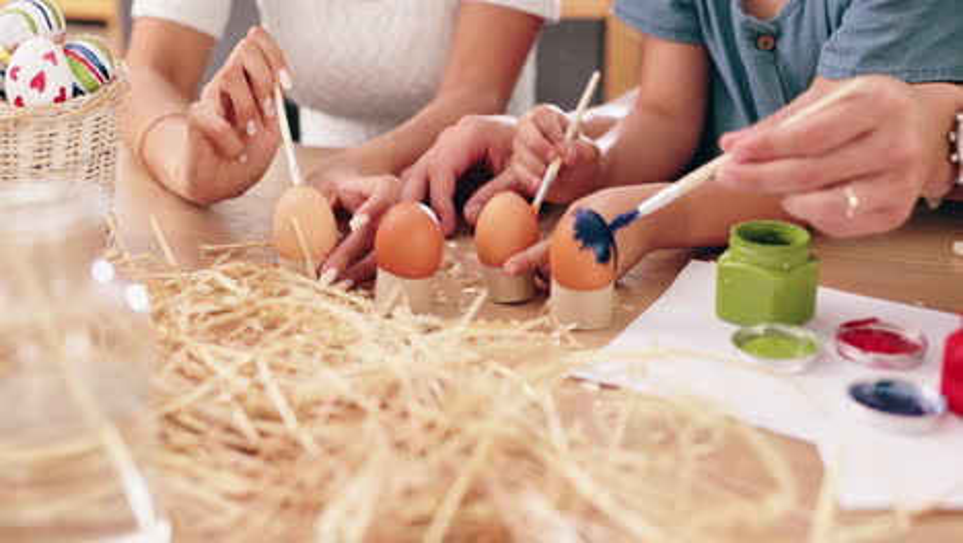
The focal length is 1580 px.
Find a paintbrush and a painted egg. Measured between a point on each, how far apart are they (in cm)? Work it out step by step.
Paintbrush: pixel (669, 194), depth ≈ 97.8 cm
Painted egg: pixel (305, 223), depth ≈ 106.3 cm
Difference across the image ≈ 23.5 cm
Depth difference = 106.3 − 97.8 = 8.5 cm
Straight-line distance = √(difference across the image² + depth difference²) = √(23.5² + 8.5²) = 25.0 cm
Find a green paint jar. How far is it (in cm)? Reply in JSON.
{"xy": [766, 274], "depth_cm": 98.2}
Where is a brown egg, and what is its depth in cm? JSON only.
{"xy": [577, 262], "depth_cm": 98.9}
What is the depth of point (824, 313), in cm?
101.7
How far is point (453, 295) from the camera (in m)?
1.07
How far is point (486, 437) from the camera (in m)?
0.81
